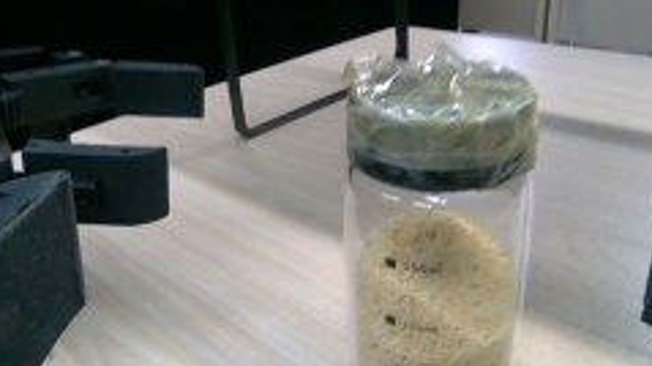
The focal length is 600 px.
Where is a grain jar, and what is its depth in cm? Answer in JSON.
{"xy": [437, 244], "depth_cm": 16.8}
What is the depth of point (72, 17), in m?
1.228
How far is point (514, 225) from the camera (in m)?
0.174
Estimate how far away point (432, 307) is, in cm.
17.6
